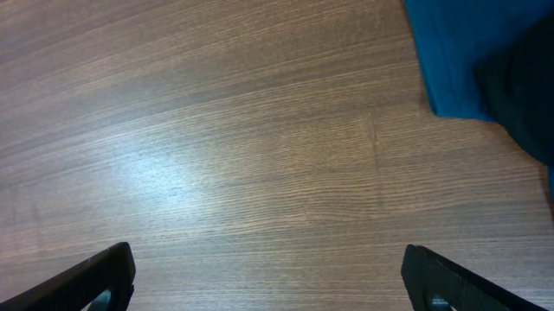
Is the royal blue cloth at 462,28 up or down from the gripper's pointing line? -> up
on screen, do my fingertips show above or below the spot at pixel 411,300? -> above
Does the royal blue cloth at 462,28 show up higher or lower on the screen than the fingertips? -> higher
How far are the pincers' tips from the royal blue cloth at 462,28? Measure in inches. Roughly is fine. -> 11 inches
